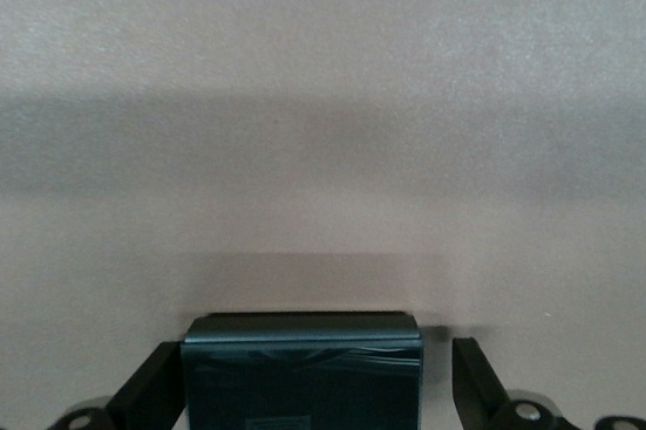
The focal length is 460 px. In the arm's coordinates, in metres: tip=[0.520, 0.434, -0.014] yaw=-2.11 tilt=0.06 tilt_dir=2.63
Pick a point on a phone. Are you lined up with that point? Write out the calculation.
Phone: at (303, 394)
Where the gripper would land: (320, 348)
Offset right in the picture ≈ -0.003 m
Offset up in the picture ≈ 0.005 m (measured in the arm's xy plane; from this camera angle, the point appears below the landing spot)
Picture right, in the arm's axes = (cos(yaw), sin(yaw)) = (cos(-2.11), sin(-2.11)) = (-0.513, -0.858)
Picture up, in the arm's axes = (-sin(yaw), cos(yaw)) = (0.858, -0.513)
Move = offset right × picture right + offset up × picture up = -0.003 × (-0.513, -0.858) + 0.005 × (0.858, -0.513) = (0.006, 0.000) m
Goal = tip + move = (0.520, 0.434) + (0.006, 0.000) = (0.526, 0.434) m
Length of the move = √(0.006² + 0.000²) = 0.006 m
Lined up (within 0.02 m)? 0.006 < 0.02, so yes
